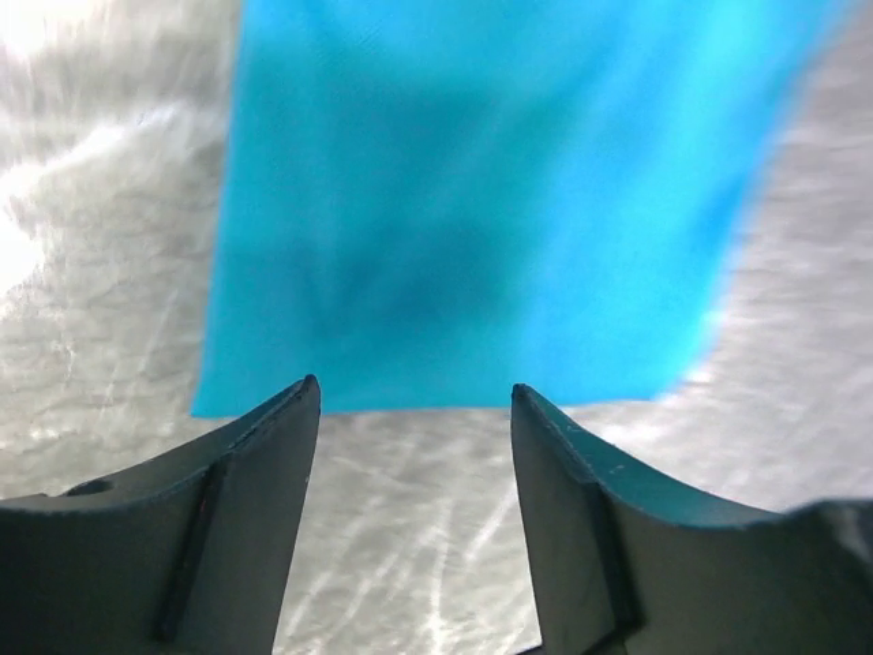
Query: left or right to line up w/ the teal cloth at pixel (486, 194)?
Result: Right
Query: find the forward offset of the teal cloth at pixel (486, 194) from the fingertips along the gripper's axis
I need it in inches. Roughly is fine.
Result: ~3 inches
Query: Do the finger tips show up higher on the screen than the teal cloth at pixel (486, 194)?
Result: No
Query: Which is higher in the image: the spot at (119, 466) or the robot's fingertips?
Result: The robot's fingertips
